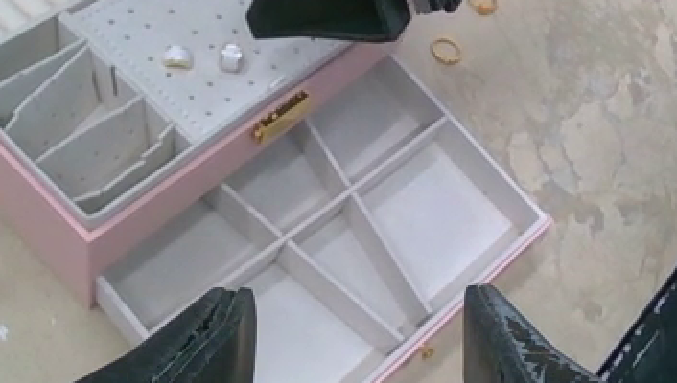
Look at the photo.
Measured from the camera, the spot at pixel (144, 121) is 39 centimeters away.
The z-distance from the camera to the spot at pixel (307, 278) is 43 centimeters.
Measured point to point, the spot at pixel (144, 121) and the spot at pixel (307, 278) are 11 centimeters apart.
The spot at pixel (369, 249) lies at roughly 45 centimeters from the camera.
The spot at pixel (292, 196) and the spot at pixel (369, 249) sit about 5 centimeters from each other.
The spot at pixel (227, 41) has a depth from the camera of 42 centimeters.
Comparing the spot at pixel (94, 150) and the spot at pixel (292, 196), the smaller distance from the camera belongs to the spot at pixel (94, 150).
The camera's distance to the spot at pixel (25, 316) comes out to 40 centimeters.
